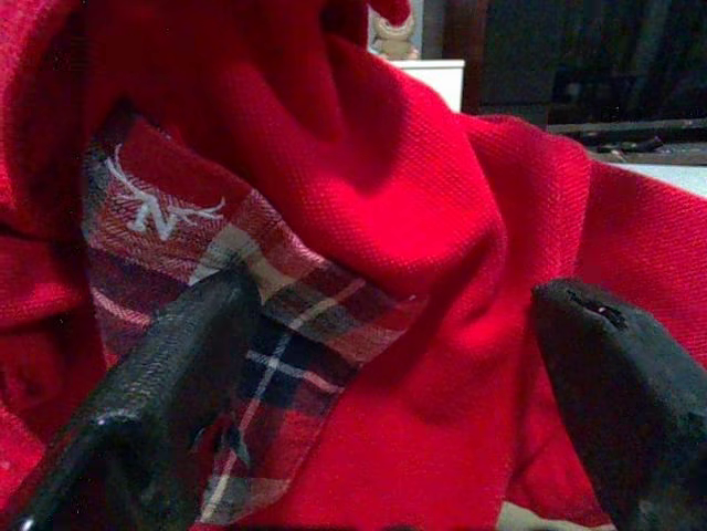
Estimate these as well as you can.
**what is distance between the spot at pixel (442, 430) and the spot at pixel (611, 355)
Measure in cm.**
5.8

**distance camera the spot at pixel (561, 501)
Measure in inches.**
5.1

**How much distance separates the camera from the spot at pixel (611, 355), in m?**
0.074

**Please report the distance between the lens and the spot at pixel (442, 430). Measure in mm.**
119

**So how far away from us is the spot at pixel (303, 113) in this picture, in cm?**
8.7

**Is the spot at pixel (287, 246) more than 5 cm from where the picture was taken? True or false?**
true

